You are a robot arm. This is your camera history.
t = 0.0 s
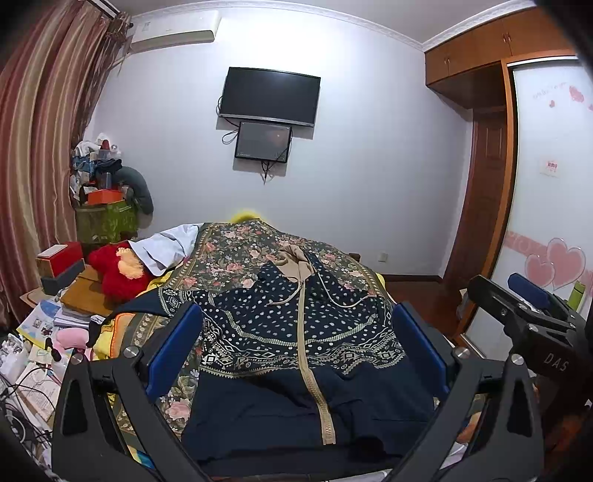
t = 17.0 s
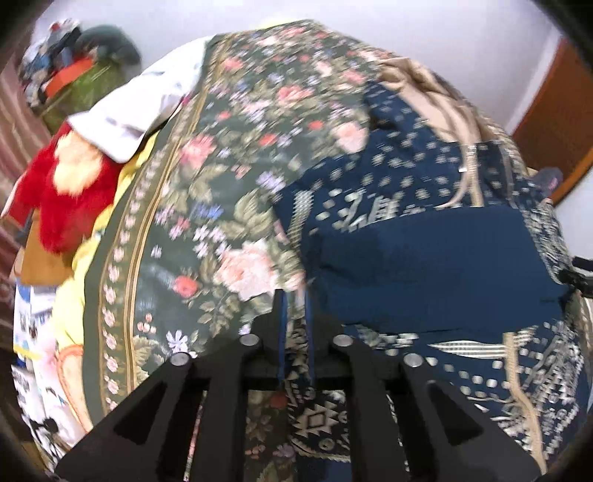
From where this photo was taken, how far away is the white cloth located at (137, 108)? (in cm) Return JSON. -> {"result_cm": 29.2}
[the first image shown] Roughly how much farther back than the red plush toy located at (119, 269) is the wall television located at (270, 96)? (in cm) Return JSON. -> {"result_cm": 92.7}
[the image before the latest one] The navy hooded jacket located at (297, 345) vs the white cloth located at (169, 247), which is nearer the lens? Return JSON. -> {"result": "navy hooded jacket"}
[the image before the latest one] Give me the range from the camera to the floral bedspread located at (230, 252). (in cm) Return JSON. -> {"result_cm": 90.6}
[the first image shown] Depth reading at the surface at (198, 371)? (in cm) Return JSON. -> {"result_cm": 37.3}
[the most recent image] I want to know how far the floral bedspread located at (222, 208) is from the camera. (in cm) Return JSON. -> {"result_cm": 21.7}
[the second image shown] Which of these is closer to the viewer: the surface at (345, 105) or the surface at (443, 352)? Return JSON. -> {"result": "surface at (443, 352)"}
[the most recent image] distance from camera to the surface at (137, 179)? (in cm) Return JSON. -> {"result_cm": 20.9}
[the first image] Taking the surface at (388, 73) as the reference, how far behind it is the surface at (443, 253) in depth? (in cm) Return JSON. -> {"result_cm": 65.1}
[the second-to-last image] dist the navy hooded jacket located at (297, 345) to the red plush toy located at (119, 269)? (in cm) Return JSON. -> {"result_cm": 61.5}
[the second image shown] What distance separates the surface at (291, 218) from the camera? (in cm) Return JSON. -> {"result_cm": 22.3}
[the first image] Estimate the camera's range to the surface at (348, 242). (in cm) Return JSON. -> {"result_cm": 202.0}
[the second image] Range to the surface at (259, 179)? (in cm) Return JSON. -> {"result_cm": 24.1}
